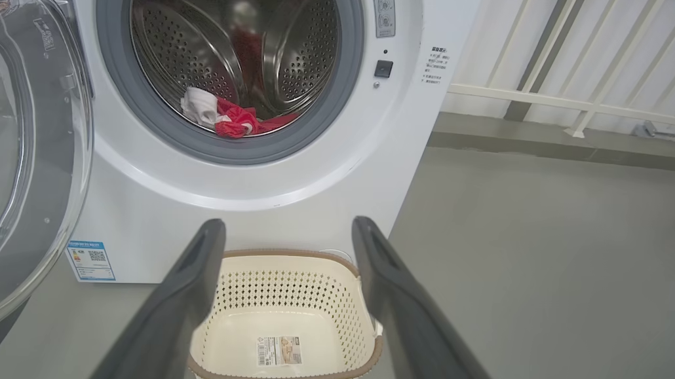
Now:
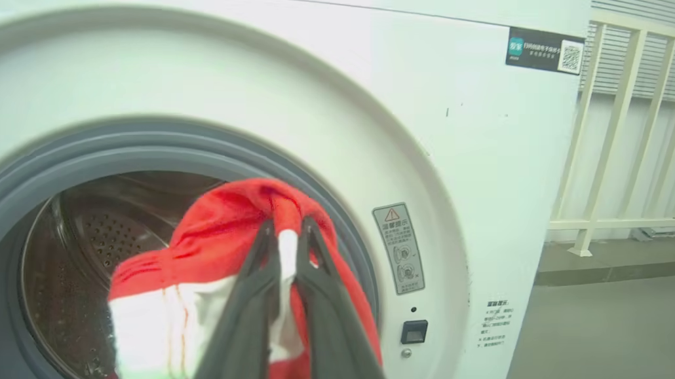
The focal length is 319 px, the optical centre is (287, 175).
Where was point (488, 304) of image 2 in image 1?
[432, 48]
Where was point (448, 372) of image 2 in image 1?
[400, 97]
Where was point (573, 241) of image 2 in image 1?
[572, 124]
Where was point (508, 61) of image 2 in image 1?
out of view
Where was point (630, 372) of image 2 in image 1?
[572, 217]
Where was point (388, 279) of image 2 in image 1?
[372, 24]
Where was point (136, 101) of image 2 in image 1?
out of view
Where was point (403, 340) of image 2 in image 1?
[375, 74]
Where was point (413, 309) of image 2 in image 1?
[385, 51]
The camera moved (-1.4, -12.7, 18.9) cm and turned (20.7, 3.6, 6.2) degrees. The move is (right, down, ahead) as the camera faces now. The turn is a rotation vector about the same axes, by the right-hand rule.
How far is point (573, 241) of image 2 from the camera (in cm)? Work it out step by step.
Same point in image 1: (572, 124)
Lens distortion: too large to triangulate
Depth by eye: about 135.3 cm
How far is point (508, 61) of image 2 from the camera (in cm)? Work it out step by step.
Same point in image 1: out of view, so can't triangulate
Depth by eye: about 20.4 cm
